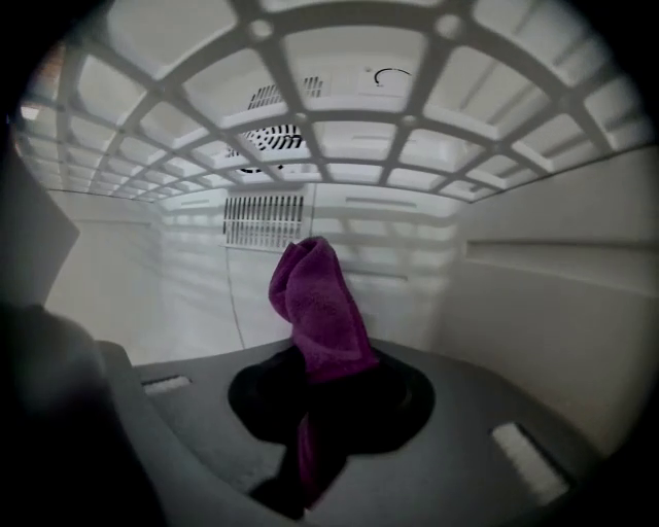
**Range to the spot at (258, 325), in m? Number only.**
0.142

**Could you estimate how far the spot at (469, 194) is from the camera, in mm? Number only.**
80

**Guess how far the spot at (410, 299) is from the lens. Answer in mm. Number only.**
119

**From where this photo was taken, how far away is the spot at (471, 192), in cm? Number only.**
8.0

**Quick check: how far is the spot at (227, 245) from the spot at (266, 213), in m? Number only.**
0.056

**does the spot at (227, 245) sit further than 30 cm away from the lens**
no

